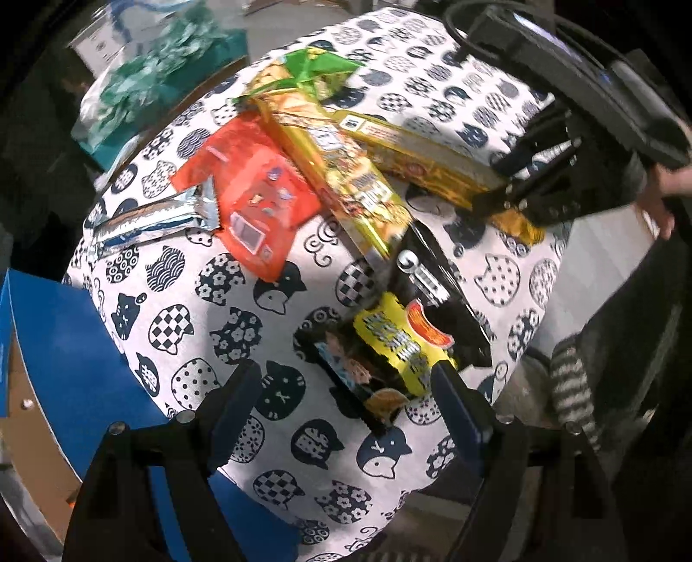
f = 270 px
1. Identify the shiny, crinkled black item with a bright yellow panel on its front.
A snack bag
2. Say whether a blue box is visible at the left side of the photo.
Yes, a blue box is visible at the left side.
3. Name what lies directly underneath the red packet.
The patterned tablecloth
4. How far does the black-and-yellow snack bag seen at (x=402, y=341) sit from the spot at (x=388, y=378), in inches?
Approximately 0.9 inches
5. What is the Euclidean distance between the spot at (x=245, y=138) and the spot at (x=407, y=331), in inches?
Approximately 7.5 inches
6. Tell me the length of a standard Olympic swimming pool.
A standard Olympic swimming pool is 50 metres long.
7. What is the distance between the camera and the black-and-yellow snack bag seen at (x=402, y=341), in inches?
Approximately 5.2 inches
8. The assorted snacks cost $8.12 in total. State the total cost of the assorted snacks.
The assorted snacks cost $8.12 in total.
